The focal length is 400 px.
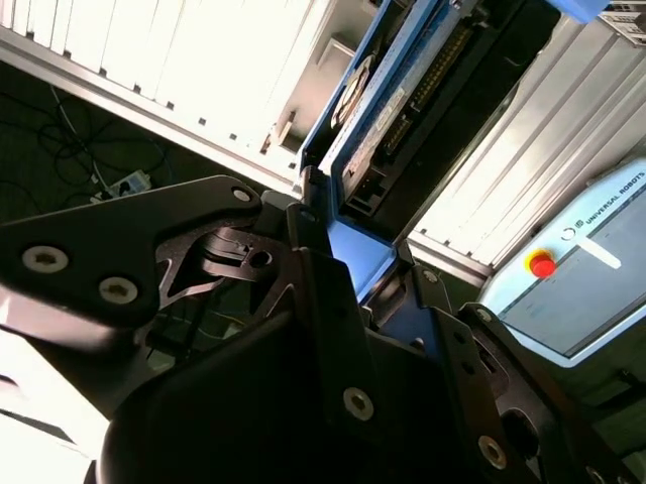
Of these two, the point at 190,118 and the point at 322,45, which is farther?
the point at 190,118

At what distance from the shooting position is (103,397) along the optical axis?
0.205 ft

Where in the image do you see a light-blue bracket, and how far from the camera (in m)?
[355,243], 0.132 m

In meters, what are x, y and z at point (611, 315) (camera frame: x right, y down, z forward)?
(0.428, 0.111, 0.583)

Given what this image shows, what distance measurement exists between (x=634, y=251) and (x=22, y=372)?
0.656m

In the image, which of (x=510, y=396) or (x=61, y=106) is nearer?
(x=510, y=396)

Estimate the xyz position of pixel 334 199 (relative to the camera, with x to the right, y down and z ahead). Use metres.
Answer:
(0.005, -0.014, 0.141)

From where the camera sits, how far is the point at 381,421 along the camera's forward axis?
0.218ft

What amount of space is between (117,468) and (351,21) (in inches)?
17.67

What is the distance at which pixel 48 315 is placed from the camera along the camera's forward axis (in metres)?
0.062

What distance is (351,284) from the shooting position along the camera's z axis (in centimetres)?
9.5

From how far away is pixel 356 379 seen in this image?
7.2cm

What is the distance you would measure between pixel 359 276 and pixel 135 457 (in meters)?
0.095

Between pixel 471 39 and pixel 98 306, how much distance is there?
0.364ft

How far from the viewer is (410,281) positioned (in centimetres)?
12.6

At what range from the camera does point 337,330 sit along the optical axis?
8.0cm

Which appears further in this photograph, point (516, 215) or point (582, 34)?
point (516, 215)

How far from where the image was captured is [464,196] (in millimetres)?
521
